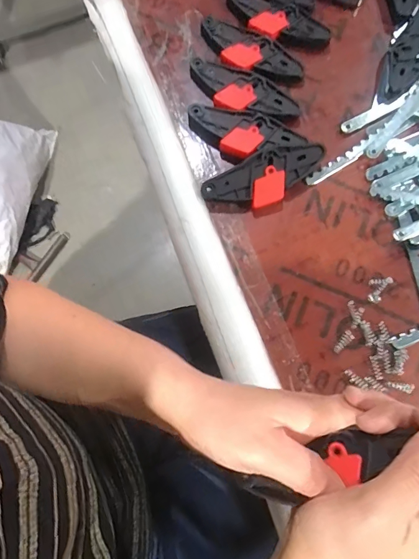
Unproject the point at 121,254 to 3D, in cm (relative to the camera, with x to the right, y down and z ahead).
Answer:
(-24.6, -7.0, 108.6)

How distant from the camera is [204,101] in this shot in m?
0.410

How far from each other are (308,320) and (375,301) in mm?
67

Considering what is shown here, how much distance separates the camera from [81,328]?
281 millimetres

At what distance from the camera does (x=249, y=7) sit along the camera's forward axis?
16.87 inches

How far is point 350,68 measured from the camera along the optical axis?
16.78 inches

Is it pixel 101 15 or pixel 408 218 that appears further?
pixel 101 15

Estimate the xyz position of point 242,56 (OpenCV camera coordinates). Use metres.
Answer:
(0.035, -0.237, 0.414)

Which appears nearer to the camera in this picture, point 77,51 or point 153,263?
point 153,263

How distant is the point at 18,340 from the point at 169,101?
0.938ft

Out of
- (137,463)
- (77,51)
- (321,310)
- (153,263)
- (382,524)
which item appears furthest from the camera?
(77,51)

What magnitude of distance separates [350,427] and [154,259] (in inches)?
35.09

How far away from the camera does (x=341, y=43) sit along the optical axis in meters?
0.434

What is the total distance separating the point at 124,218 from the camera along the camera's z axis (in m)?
1.128

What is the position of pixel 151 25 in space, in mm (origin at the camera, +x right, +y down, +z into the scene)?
(-65, -282, 431)

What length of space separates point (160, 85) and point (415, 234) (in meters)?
0.300

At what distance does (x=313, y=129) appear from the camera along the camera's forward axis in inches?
16.06

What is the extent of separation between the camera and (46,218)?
1.122 meters

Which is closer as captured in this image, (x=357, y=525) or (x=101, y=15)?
(x=357, y=525)

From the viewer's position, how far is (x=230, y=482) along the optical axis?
1.605 feet

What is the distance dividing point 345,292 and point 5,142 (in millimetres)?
1013

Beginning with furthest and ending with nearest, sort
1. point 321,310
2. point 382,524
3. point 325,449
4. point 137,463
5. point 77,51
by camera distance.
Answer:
point 77,51 → point 137,463 → point 321,310 → point 325,449 → point 382,524

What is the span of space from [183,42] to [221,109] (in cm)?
9.9
